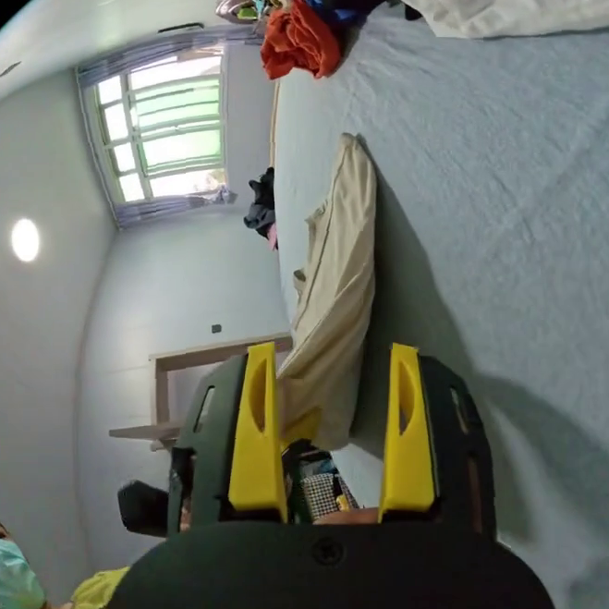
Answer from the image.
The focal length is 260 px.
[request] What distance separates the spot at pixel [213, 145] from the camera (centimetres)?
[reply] 425.8 cm
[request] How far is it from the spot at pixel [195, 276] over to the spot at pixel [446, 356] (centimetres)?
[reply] 440.1 cm
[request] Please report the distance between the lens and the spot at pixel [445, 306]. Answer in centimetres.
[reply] 25.6 cm
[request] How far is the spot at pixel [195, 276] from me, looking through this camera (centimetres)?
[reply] 415.9 cm
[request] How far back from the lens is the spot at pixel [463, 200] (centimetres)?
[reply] 21.5 cm
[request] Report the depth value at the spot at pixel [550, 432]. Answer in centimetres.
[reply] 12.5 cm
